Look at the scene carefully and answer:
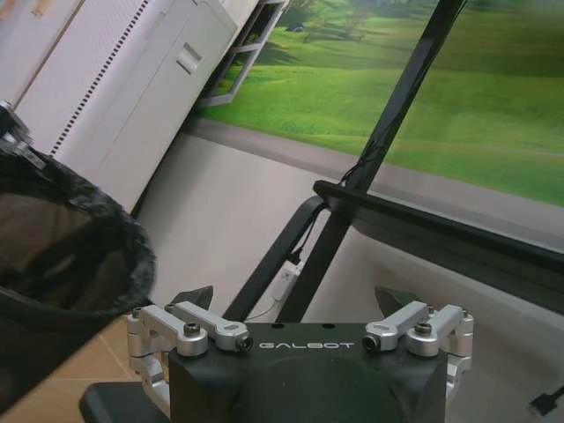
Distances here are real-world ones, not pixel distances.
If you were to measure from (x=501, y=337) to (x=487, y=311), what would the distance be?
0.053 m

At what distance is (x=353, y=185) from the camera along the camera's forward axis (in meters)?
0.813

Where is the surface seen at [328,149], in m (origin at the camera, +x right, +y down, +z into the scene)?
(0.157, -0.198, 1.062)

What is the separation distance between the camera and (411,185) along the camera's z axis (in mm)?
877

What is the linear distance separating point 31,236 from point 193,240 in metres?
0.791

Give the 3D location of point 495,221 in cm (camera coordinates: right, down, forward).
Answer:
(47.7, 1.7, 74.6)

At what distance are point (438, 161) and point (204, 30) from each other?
838 millimetres

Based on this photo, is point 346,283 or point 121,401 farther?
point 346,283

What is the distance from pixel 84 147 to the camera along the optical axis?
3.211 ft

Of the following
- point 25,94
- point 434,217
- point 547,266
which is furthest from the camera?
point 25,94

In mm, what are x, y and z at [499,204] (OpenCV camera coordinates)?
(490, -20, 753)

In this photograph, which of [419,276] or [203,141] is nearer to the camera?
[419,276]

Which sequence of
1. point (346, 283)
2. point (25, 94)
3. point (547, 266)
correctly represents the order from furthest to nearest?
point (25, 94)
point (346, 283)
point (547, 266)

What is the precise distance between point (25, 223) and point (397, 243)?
66.4 cm

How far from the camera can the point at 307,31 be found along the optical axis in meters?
1.321

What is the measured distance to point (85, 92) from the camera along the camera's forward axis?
0.971 m

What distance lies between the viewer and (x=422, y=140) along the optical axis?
90.6 cm

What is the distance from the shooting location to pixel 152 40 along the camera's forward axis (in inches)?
40.02

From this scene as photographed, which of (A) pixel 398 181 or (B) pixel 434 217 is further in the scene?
(A) pixel 398 181

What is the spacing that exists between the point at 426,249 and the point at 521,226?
0.236 m

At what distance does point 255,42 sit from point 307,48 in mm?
308

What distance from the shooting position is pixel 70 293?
0.473 meters

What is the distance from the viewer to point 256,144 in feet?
4.070
